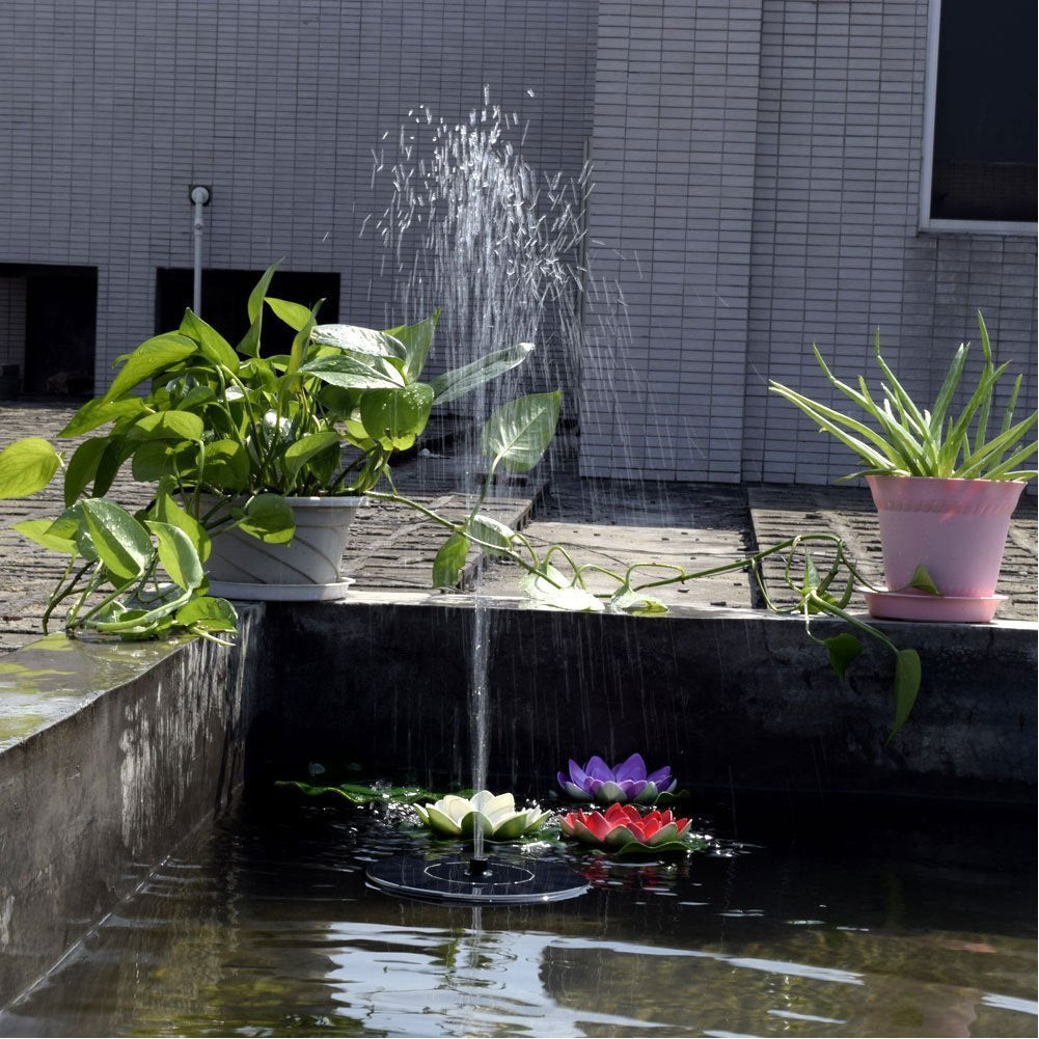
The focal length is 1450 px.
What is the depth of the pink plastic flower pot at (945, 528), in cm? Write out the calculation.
Edges: (869, 488), (1024, 488)
True size ≈ 30.8 cm
Apparent size = 1024 - 869 = 155 px
Distance from the camera = focal length · true size / apparent size = 1450 · 30.8 / 155 = 288.1 cm
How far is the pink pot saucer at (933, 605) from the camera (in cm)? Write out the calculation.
Edges: (864, 602), (998, 610)
True size ≈ 27.1 cm
Apparent size = √((998 - 864)² + (610 - 602)²) = 134 px
Distance from the camera = focal length · true size / apparent size = 1450 · 27.1 / 134 = 293.2 cm
